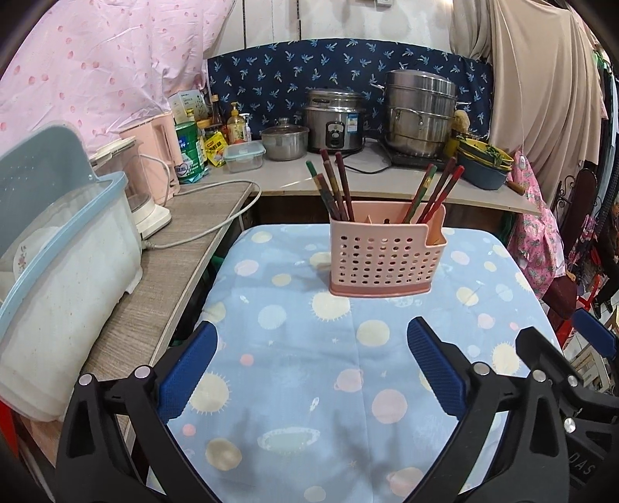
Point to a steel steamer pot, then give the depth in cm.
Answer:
[419, 112], 64.1 cm

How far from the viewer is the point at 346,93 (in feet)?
2.410

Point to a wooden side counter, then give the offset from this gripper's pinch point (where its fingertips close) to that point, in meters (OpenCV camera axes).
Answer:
(185, 255), offset (-0.228, -0.027, 0.264)

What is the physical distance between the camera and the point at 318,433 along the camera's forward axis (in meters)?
0.224

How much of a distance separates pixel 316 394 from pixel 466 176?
2.856ft

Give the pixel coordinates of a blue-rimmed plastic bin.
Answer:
[65, 271]

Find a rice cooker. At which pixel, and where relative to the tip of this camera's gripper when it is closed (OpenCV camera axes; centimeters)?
(334,120), offset (8.9, -51.4, 64.7)

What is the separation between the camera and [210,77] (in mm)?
888

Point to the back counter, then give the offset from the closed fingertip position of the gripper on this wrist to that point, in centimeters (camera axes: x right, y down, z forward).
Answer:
[293,174], offset (-5.2, -27.9, 60.4)

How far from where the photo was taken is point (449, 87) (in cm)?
57.5

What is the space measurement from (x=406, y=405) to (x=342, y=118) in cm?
86.8

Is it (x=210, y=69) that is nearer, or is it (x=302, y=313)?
(x=302, y=313)

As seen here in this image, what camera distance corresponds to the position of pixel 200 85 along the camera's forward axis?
2.938 feet

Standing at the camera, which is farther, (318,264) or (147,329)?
(318,264)

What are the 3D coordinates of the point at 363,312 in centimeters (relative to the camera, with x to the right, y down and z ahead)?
(8.5, 9.9, 36.5)

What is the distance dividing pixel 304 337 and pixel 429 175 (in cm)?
30.9

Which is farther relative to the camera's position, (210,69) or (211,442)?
(210,69)

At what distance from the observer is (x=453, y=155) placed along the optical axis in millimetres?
794

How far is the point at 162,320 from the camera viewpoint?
0.282 m

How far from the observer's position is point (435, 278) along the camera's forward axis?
0.412m

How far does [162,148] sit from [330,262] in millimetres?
516

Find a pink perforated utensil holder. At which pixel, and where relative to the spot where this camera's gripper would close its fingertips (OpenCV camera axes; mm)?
(384, 255), offset (108, -28, 204)

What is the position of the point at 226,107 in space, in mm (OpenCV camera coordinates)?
(-428, -733, 1004)
